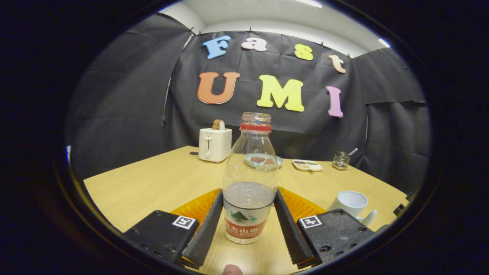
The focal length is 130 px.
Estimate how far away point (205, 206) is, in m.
0.102
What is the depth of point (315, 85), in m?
0.827
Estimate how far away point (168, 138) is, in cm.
84.7
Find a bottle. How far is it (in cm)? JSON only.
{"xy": [250, 184], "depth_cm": 10.8}
